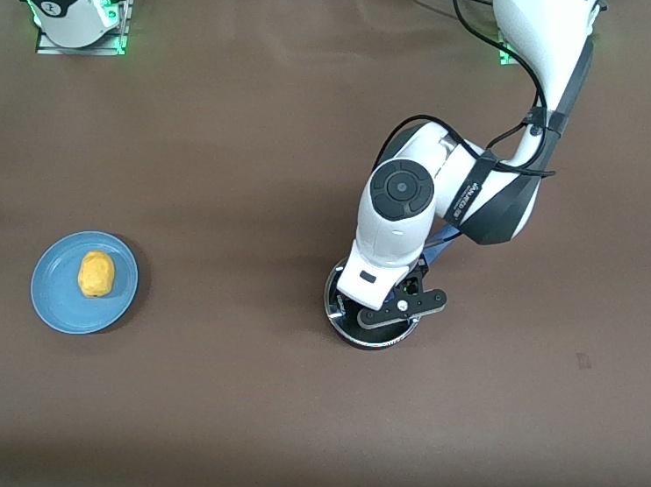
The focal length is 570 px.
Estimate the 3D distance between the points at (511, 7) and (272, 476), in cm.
79.5
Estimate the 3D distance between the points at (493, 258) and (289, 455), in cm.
52.7
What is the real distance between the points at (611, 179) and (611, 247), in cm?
14.9
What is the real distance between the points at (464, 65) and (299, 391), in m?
0.778
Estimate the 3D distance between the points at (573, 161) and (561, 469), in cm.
59.7
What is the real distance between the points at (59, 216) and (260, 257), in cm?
41.0
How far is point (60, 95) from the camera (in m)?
1.222
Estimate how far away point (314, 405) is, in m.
1.015
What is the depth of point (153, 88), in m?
1.226
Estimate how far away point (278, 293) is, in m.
1.085
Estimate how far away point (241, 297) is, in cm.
108.2
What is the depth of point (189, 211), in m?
1.138
